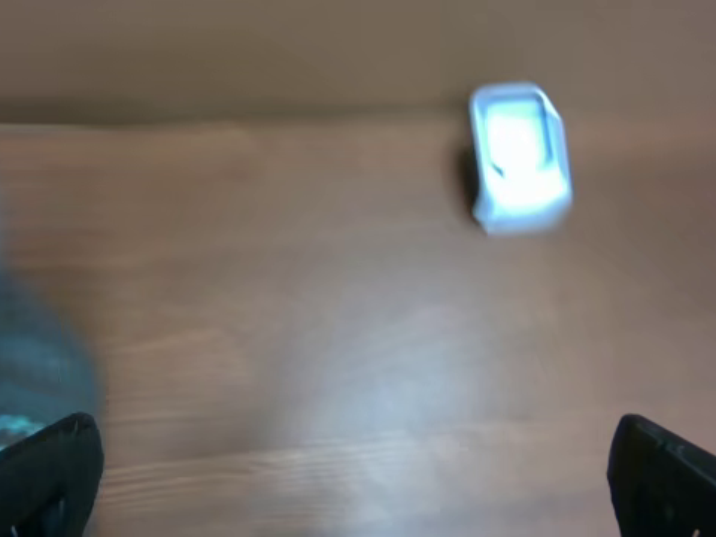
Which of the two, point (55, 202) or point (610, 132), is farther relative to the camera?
point (610, 132)

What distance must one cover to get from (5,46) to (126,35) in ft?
0.411

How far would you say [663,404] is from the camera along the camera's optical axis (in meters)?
0.495

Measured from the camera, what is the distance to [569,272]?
54.4 centimetres

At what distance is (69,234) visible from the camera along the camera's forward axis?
50.9 cm

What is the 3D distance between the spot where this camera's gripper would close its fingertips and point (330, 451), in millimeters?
381

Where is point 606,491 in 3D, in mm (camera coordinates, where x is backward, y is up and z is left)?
(-88, -41, -45)

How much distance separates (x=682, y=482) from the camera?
7.2 cm

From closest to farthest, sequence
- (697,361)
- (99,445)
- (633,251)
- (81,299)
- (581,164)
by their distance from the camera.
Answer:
(99,445) < (81,299) < (697,361) < (633,251) < (581,164)

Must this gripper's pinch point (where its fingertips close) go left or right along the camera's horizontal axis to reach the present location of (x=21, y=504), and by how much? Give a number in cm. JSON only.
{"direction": "left", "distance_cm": 4.9}

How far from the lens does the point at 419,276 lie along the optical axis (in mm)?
526

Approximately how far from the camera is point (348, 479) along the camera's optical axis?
0.442 metres

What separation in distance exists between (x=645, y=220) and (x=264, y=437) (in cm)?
49.7

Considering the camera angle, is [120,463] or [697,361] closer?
[120,463]

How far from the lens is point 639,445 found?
8.2cm

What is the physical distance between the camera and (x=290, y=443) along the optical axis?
1.473 feet

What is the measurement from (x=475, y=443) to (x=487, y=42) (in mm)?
420

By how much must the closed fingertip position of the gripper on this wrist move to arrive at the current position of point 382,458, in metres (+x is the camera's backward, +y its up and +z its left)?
(-0.356, -0.143, -0.026)

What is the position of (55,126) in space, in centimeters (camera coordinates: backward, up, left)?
(-56.0, 16.8, 35.7)

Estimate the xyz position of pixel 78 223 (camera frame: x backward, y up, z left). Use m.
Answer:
(-0.515, 0.049, 0.303)

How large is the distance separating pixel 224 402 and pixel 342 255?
19.2cm

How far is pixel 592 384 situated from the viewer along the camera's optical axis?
0.497m

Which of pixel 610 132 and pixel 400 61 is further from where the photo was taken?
pixel 610 132

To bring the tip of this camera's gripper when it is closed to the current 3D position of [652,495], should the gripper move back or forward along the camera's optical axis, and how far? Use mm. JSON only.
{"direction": "back", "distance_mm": 18}

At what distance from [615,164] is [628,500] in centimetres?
61.6

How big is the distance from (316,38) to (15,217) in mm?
376

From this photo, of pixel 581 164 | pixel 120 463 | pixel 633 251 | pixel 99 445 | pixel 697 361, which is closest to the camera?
pixel 99 445
